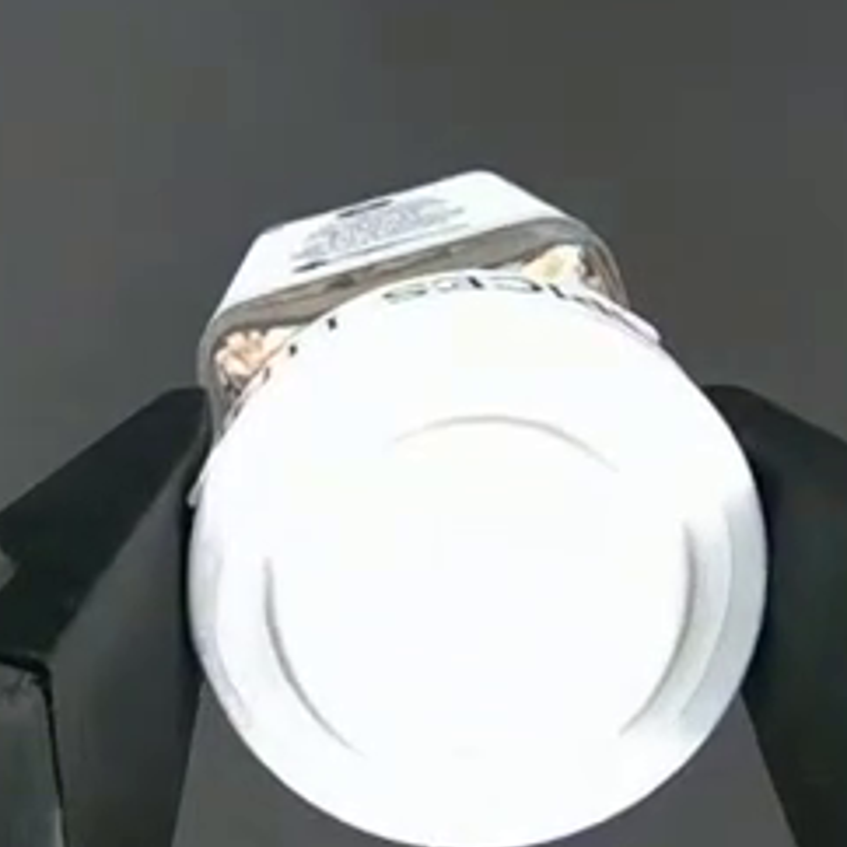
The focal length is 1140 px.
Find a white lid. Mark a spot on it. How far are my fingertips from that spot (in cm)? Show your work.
Where the fingertips would meet: at (454, 459), depth ≈ 11.0 cm
White lid: at (484, 544), depth ≈ 8.6 cm
Ahead = object depth − fingertip depth = 8.6 − 11.0 = -2.4 cm
Right of the fingertips ≈ 0.0 cm
Down from the fingertips ≈ 0.2 cm
Distance = √(ahead² + right² + down²) = √((-2.4)² + 0.0² + 0.2²) = 2.4 cm
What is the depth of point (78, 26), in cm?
22.4
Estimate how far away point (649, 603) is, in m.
0.087
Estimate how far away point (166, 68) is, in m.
0.224
